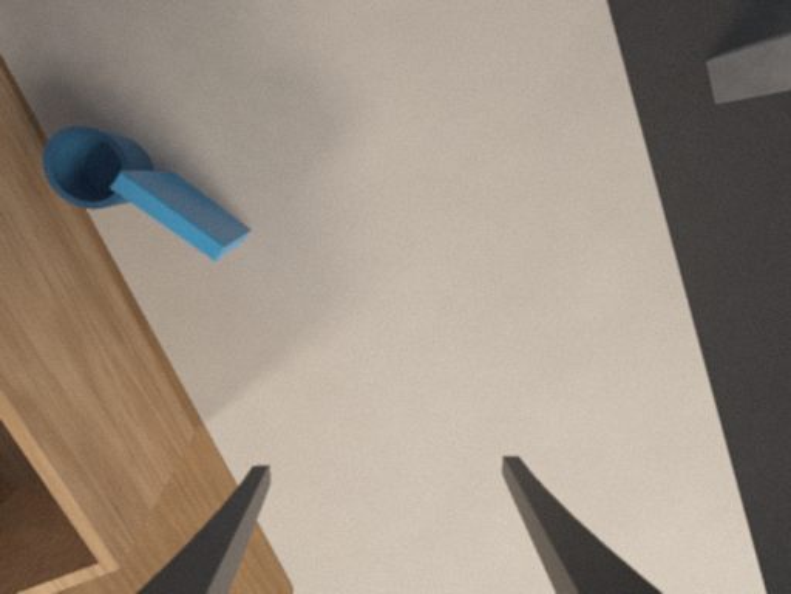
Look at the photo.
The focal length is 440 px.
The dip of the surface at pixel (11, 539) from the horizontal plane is 90 degrees.
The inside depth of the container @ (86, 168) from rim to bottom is 2.7 cm.
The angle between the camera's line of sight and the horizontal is 73 degrees.
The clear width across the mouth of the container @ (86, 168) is 2.9 cm.
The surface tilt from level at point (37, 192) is 90 degrees.
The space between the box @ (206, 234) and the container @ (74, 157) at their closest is 0.5 cm.
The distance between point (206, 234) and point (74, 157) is 8.9 cm.
